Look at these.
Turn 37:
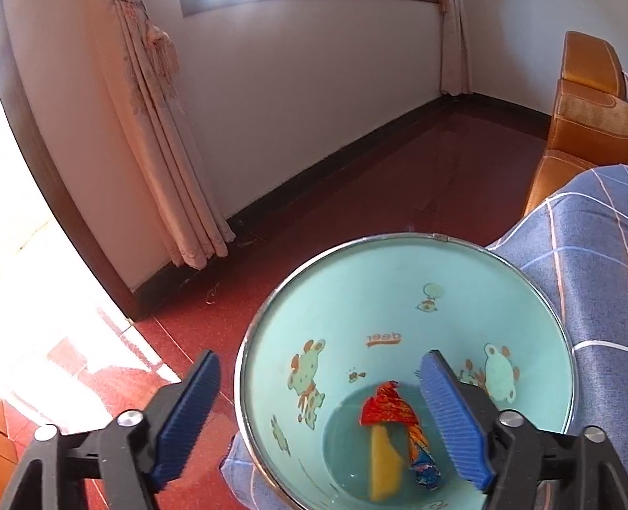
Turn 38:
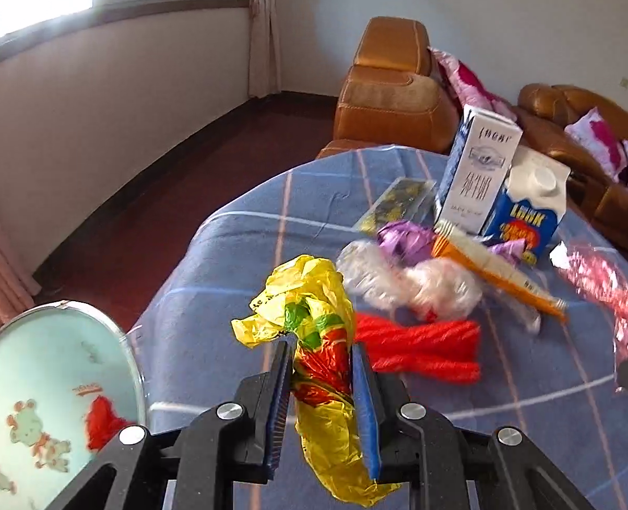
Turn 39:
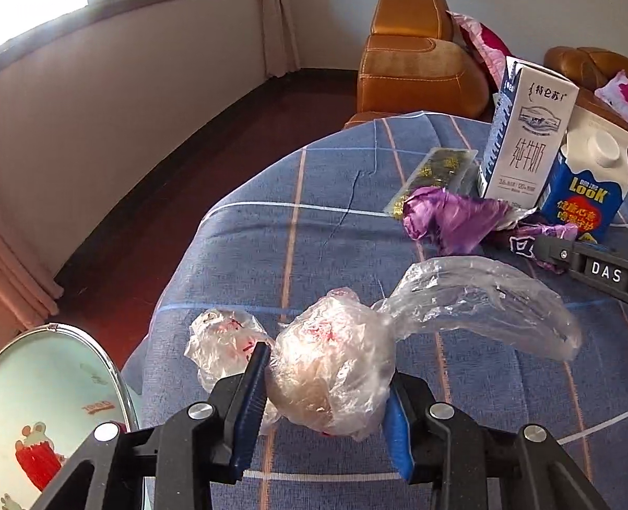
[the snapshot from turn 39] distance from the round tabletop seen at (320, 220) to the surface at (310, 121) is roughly 181.4 centimetres
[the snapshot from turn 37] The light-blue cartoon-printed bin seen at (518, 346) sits 22.0 centimetres from the camera.
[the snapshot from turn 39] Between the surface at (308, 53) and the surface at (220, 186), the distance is 152.6 centimetres.
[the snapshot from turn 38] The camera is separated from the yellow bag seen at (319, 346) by 11.7 centimetres.
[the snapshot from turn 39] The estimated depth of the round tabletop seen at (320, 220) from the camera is 23.8 centimetres.
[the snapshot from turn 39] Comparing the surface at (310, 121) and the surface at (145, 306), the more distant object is the surface at (310, 121).
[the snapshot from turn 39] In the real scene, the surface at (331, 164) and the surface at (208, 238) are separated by 13.2 centimetres, point to point.
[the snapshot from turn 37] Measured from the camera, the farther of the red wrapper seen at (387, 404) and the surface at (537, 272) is the red wrapper seen at (387, 404).
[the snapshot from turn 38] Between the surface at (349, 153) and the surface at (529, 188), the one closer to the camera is the surface at (529, 188).
